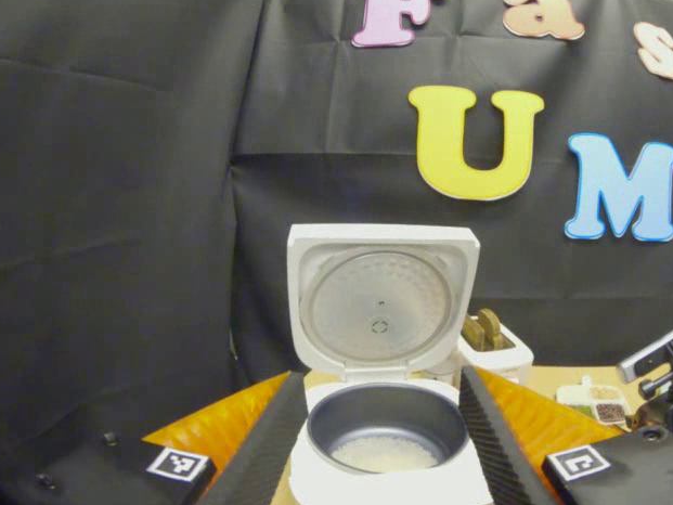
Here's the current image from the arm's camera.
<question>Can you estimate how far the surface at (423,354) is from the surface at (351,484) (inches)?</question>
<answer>Approx. 11.2 inches</answer>
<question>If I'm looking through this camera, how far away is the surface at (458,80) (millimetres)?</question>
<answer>Approx. 822 millimetres</answer>
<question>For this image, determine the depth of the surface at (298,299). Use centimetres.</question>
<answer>Approx. 48.6 centimetres</answer>
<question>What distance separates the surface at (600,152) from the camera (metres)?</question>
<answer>Approx. 0.711 metres</answer>
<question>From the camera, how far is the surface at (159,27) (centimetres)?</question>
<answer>Approx. 65.8 centimetres</answer>
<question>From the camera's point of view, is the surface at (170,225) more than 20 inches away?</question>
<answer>Yes</answer>
